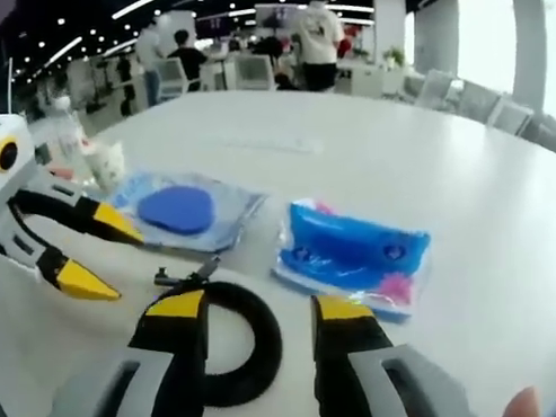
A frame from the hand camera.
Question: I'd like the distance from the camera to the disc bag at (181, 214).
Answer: approx. 26.6 centimeters

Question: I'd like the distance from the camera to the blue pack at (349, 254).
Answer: approx. 20.3 centimeters

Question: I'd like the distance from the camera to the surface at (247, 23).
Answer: approx. 404.0 centimeters

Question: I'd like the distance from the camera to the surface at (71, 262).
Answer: approx. 12.3 centimeters

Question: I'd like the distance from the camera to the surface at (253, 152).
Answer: approx. 42.6 centimeters

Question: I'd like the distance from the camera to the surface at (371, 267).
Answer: approx. 19.7 centimeters

